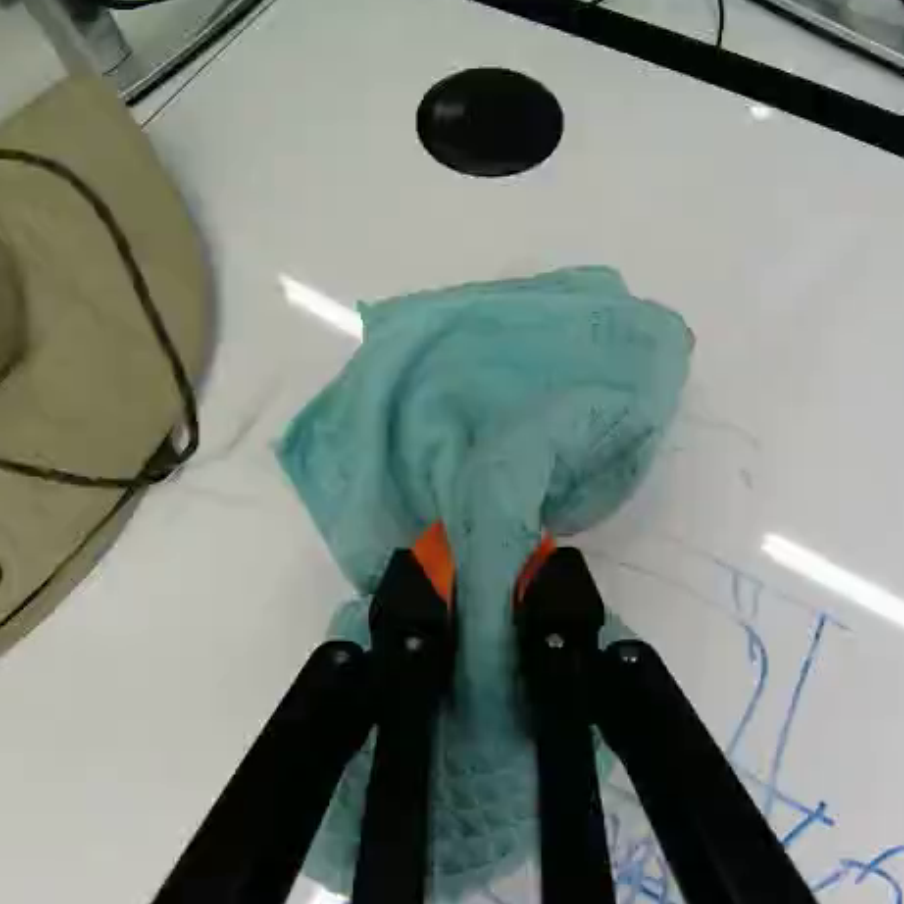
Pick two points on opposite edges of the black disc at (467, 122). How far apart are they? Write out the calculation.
Real size ≈ 9.0 cm
Edges: (416, 122), (563, 122)
Apparent size = 563 − 416 = 147 px
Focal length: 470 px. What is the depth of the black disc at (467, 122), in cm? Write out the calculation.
Distance = focal length × real size / apparent size = 470 × 9.0 / 147 = 28.8 cm
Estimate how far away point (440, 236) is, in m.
0.260
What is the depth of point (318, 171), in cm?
27.4
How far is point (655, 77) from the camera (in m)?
0.297
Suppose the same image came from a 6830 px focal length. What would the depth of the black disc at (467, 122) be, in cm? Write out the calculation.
Distance = focal length × real size / apparent size = 6830 × 9.0 / 147 = 418.2 cm
